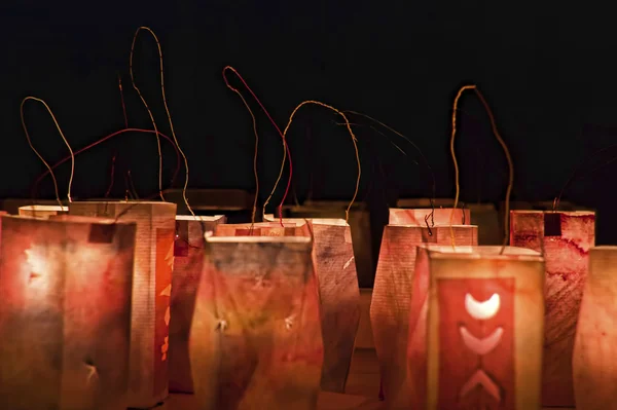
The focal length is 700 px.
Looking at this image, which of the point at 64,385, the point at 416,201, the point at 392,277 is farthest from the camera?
the point at 416,201

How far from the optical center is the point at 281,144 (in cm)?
407

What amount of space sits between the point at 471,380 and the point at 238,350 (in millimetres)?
572

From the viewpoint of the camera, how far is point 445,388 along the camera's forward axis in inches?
65.9

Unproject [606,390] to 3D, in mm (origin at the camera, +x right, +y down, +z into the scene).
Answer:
(801, 501, 1870)

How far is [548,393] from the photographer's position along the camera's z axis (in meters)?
2.41

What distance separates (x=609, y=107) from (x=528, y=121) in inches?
18.0

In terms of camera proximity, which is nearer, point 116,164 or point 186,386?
point 186,386

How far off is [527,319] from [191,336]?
2.73ft

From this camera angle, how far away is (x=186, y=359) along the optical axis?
245 cm

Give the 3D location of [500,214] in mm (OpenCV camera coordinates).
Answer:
(962, 46, 3488)

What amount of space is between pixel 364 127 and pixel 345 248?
1.67 metres

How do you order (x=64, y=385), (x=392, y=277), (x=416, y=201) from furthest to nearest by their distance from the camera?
(x=416, y=201), (x=392, y=277), (x=64, y=385)

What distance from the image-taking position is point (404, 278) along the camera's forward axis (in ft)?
7.41

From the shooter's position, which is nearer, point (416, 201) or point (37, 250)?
point (37, 250)

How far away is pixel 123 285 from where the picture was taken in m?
1.83

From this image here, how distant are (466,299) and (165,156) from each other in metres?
2.86

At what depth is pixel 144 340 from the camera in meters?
2.26

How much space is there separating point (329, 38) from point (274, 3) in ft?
1.24

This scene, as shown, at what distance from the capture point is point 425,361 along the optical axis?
1.75m

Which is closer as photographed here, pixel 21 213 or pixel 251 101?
pixel 21 213

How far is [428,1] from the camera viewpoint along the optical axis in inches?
155

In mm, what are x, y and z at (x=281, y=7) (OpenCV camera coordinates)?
(-156, -1133, 3990)
